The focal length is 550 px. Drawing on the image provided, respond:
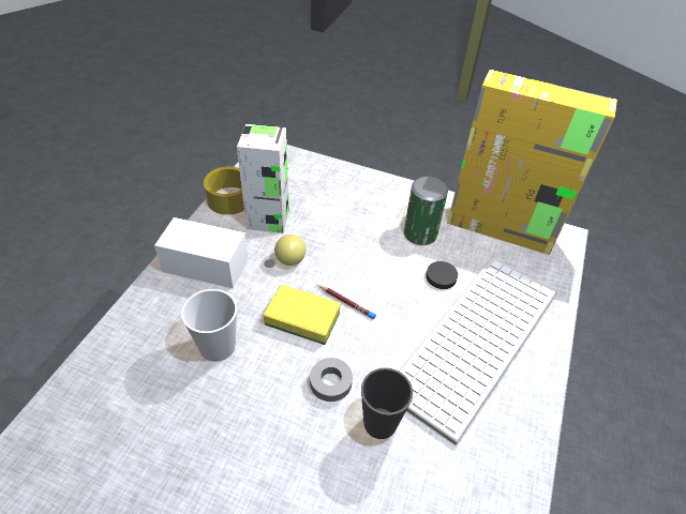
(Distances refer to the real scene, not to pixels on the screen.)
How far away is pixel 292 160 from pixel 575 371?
1.234 m

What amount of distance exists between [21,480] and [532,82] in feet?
3.100

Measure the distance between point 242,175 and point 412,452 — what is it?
1.758ft

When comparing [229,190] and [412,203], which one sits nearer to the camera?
[412,203]

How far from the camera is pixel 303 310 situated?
2.977 feet

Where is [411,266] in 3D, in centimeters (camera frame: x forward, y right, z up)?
(102.3, 12.6, -1.7)

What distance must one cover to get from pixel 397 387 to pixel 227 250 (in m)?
0.370

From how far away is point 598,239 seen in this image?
226.6cm

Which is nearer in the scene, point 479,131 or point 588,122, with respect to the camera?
point 588,122

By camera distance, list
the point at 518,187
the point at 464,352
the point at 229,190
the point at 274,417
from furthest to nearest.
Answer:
the point at 229,190 > the point at 518,187 > the point at 464,352 > the point at 274,417

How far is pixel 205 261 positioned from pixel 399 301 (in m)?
0.341

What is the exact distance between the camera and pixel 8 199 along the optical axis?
2.274m

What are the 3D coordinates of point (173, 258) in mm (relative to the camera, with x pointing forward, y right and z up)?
(949, -293, -3)

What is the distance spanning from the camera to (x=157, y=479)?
0.743m

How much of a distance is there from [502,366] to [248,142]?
1.817 feet

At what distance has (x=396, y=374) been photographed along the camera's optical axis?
76.1 centimetres

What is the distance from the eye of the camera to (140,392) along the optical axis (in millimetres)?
828

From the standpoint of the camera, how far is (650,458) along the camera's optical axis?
1643mm

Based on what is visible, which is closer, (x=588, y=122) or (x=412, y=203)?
(x=588, y=122)

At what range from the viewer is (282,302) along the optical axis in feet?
3.005

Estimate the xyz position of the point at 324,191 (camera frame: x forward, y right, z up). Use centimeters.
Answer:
(115.4, -3.9, 13.8)

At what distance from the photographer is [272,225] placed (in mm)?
1052

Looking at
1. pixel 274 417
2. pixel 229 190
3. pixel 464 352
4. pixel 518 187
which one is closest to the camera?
pixel 274 417
